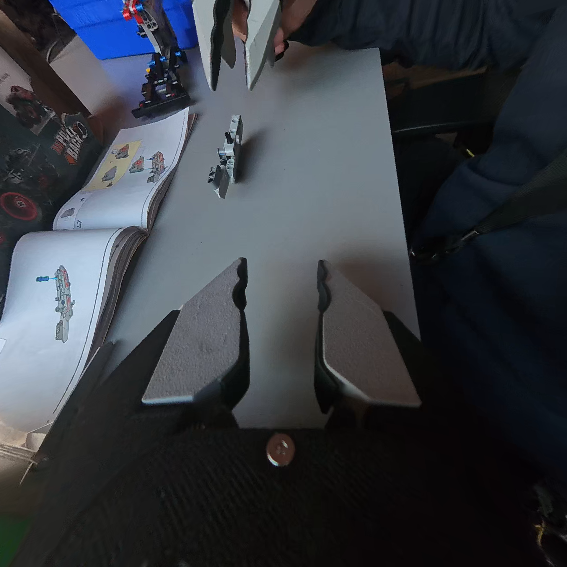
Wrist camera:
The image puts the point at (38, 263) at a depth of 0.225 meters.
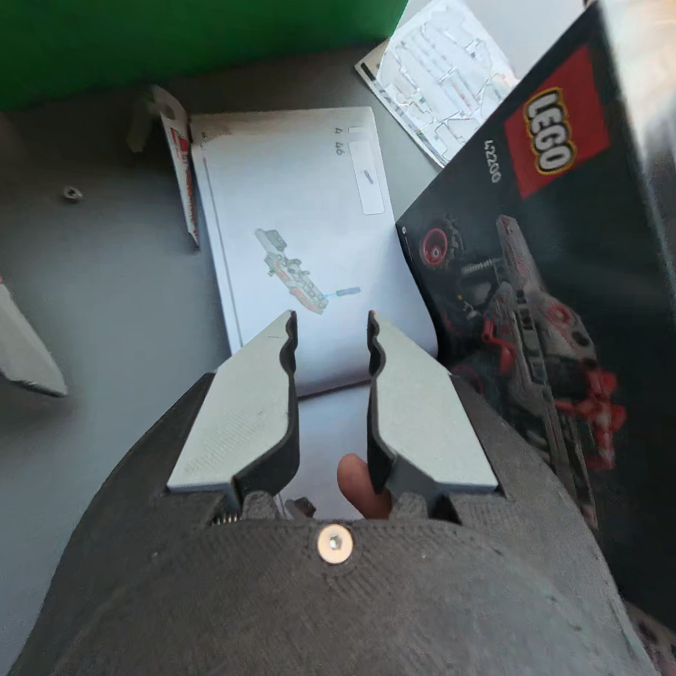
The image puts the point at (142, 324) at a depth of 0.183 meters.
